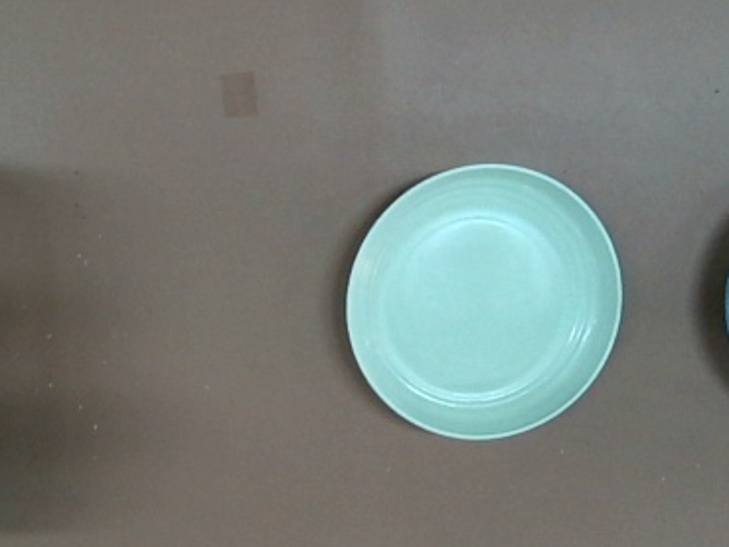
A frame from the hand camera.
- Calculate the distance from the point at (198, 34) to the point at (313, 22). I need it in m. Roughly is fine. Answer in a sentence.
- As the crow flies, the point at (198, 34) to the point at (313, 22) is 0.08 meters.
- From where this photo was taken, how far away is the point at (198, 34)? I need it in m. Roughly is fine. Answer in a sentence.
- Looking through the camera, the point at (198, 34) is about 0.53 meters away.
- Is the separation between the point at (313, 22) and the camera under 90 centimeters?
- yes
